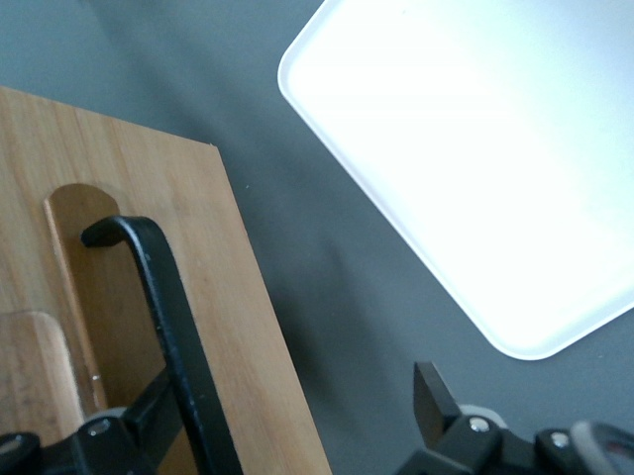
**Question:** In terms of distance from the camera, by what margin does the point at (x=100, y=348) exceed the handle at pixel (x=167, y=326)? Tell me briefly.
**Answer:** Close to 34 millimetres.

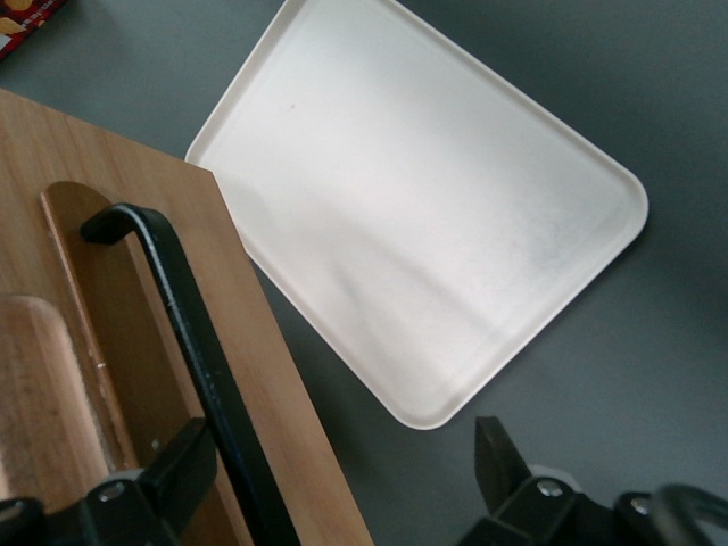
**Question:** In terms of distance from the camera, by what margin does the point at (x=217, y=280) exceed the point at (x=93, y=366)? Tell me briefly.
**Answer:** Close to 78 millimetres.

